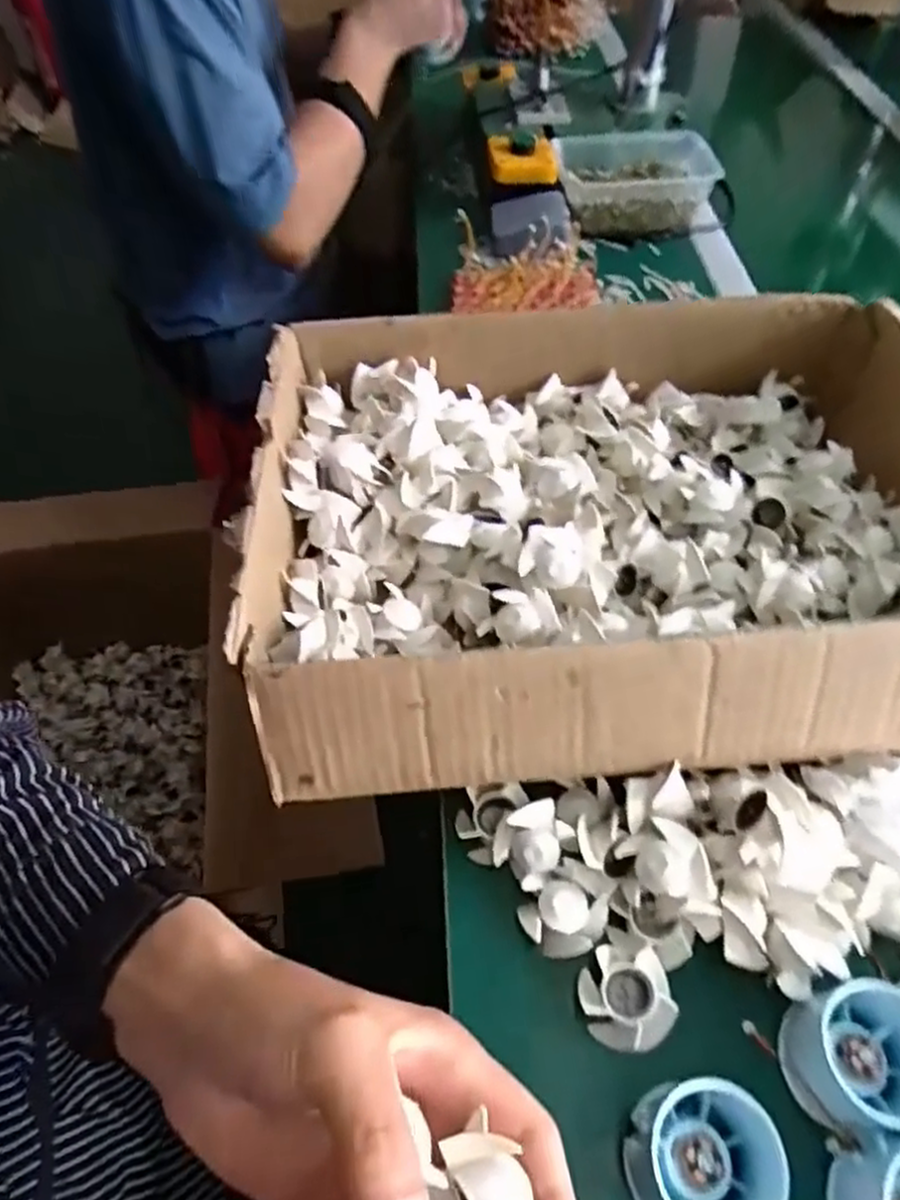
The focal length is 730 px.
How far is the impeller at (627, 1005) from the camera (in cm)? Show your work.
Edge pixels: (620, 947), (620, 1052)
Actual span ≈ 5.0 cm
Span in the image = 1052 - 947 = 105 px
Distance from the camera = focal length · actual span / span in the image = 730 · 5.0 / 105 = 34.8 cm
